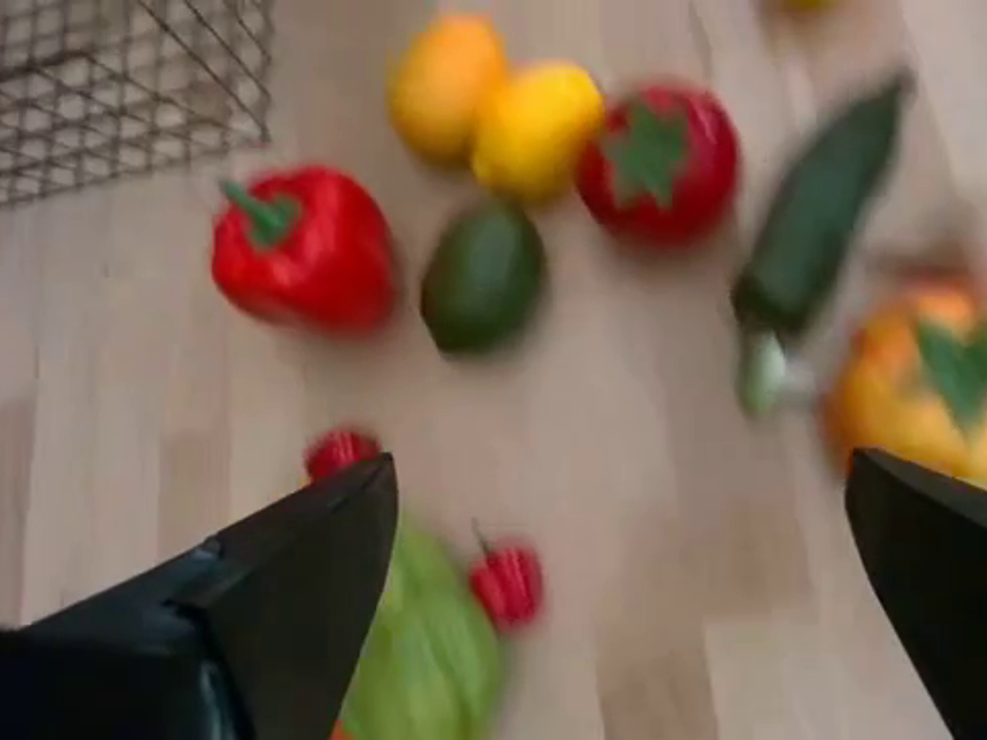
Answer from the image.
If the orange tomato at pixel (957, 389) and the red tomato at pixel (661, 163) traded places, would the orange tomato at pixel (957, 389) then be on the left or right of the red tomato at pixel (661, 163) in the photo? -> left
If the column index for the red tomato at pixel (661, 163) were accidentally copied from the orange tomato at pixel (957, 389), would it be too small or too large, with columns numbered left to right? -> too large
